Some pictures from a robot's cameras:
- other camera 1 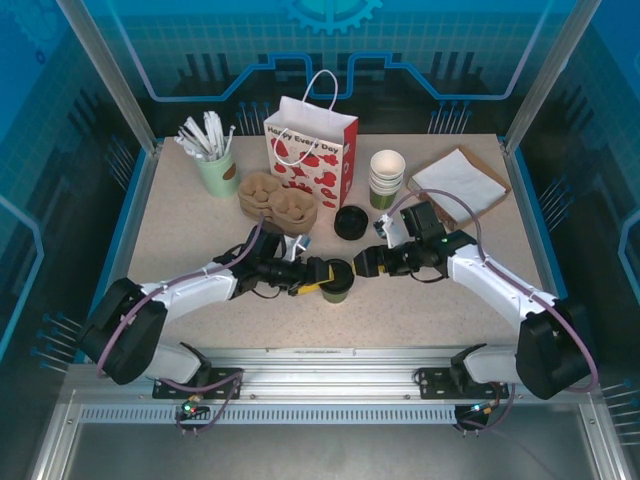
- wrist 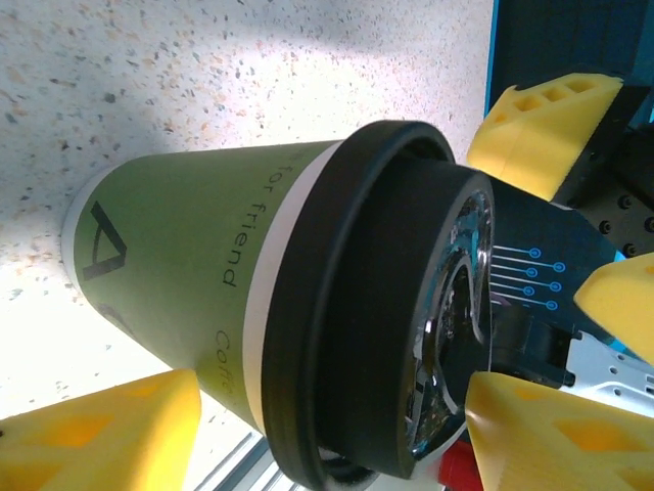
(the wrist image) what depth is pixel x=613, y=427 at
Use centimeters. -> approximately 6.6 centimetres
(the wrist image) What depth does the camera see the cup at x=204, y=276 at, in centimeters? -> approximately 8.4 centimetres
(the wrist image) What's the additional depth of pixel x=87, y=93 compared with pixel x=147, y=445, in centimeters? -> approximately 6.0 centimetres
